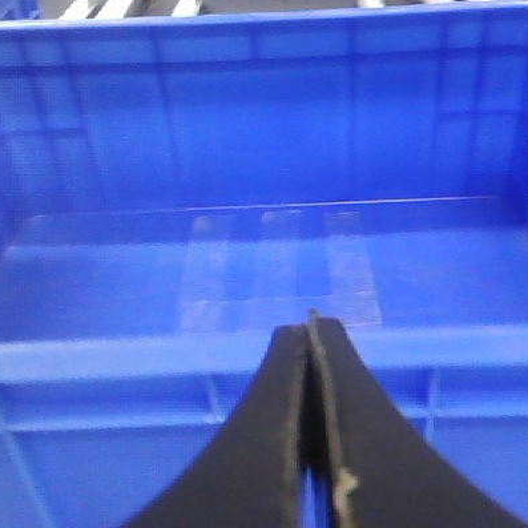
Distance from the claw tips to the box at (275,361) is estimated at 0.022 m.
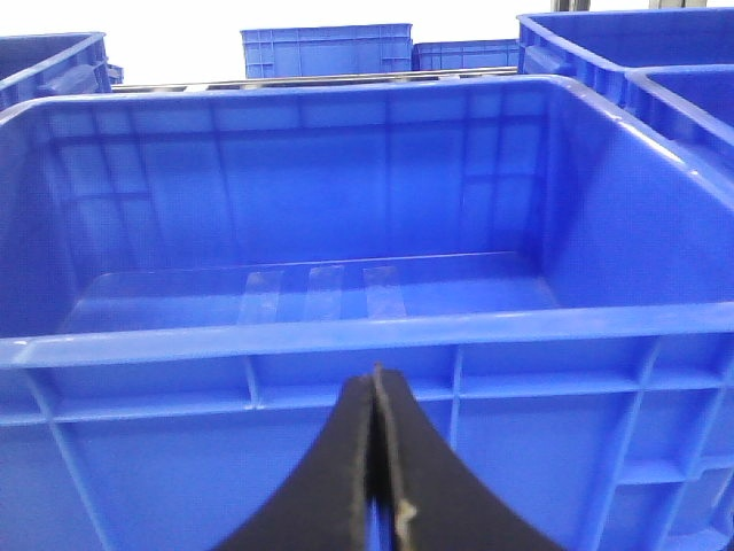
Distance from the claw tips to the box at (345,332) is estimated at 0.061 m.
